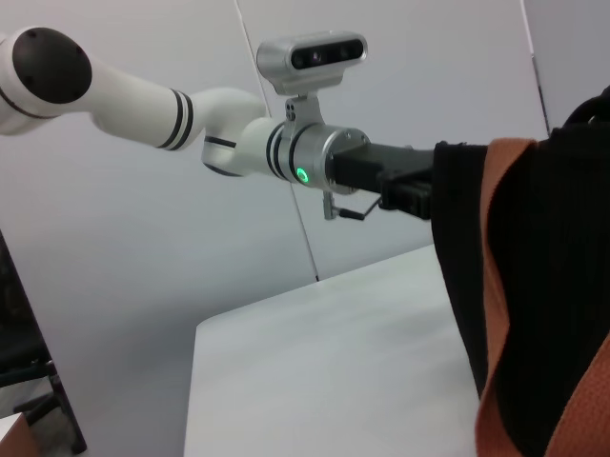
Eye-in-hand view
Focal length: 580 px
I'd like the distance from the camera to the spot at pixel (x=99, y=272). Roughly is fine. Answer in a sentence.
Answer: The image puts the spot at pixel (x=99, y=272) at a depth of 33 inches.
What's the distance from my viewpoint to the spot at pixel (x=244, y=166)? Roughly is fine. Answer in a sentence.
Answer: In this image, the depth of the spot at pixel (x=244, y=166) is roughly 23 inches.
What's the z-distance of the spot at pixel (x=68, y=337) from the camera? Roughly is fine. Answer in a sentence.
Answer: From the lens, the spot at pixel (x=68, y=337) is about 33 inches away.
whats closer to the camera the spot at pixel (x=324, y=274) or the spot at pixel (x=21, y=419)
Answer in a sentence.
Answer: Comparing the spot at pixel (x=324, y=274) with the spot at pixel (x=21, y=419), the nearer to the camera is the spot at pixel (x=324, y=274).
If I'm looking through this camera, how far away is the spot at pixel (x=141, y=57)? Roughly is fine. Answer in a sentence.
Answer: The estimated depth of the spot at pixel (x=141, y=57) from the camera is 31 inches.
What's the depth of the spot at pixel (x=276, y=206) in this frame? Roughly is fine. Answer in a sentence.
Answer: In this image, the depth of the spot at pixel (x=276, y=206) is roughly 34 inches.
